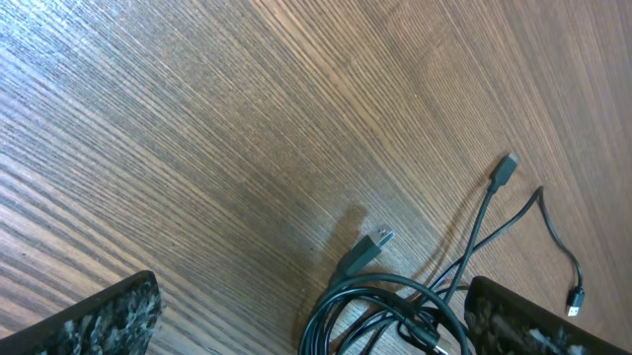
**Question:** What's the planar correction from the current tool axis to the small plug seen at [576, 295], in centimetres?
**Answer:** Shift 28.8 centimetres right and 19.9 centimetres down.

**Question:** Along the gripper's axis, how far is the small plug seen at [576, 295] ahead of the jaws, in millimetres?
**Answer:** 188 millimetres or so.

